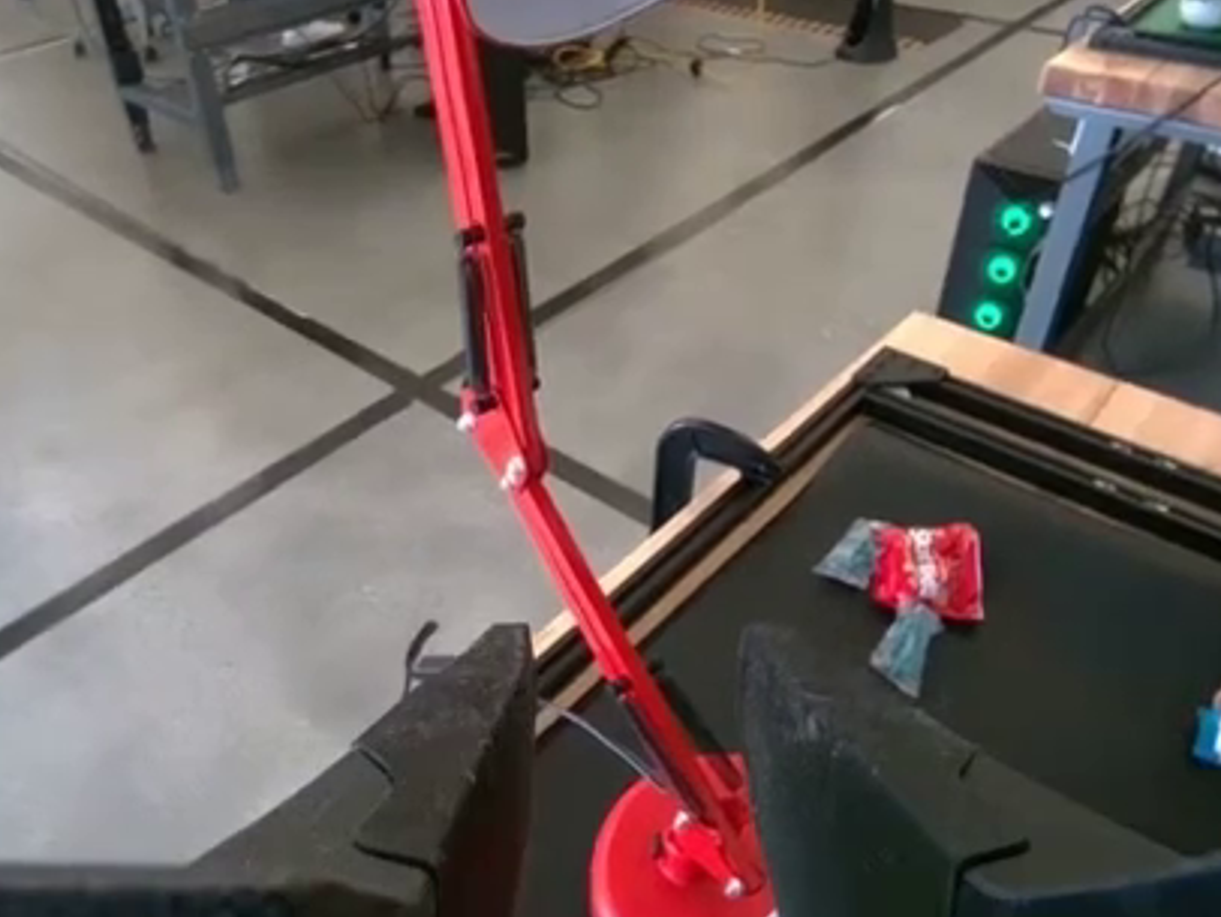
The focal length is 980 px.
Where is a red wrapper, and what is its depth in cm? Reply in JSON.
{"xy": [927, 572], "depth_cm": 66.0}
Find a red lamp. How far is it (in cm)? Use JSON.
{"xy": [681, 891], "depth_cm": 48.5}
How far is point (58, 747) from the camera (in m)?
1.649
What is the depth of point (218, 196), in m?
3.369
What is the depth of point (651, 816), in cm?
51.7
